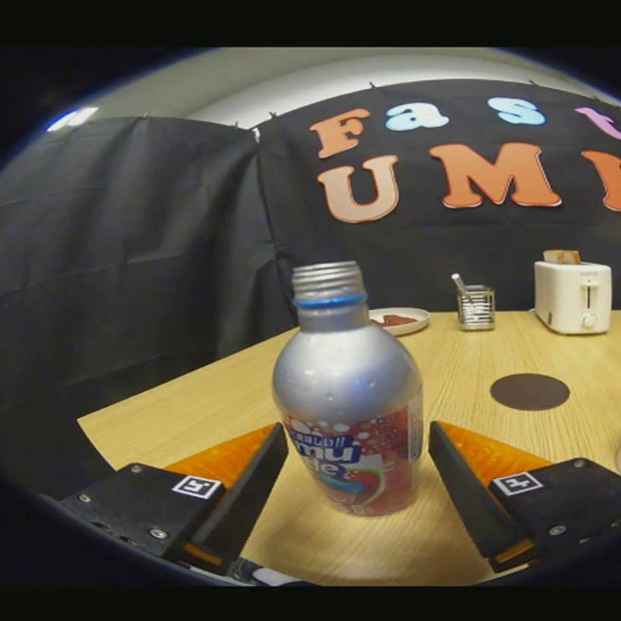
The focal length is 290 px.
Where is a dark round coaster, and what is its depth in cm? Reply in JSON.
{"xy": [530, 393], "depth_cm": 28.1}
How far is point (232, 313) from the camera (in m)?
1.051
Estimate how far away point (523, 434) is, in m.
0.216
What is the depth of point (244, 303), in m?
1.052
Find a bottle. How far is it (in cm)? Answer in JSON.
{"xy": [346, 371], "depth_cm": 12.0}
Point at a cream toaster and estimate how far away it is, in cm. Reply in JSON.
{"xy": [573, 284], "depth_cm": 38.5}
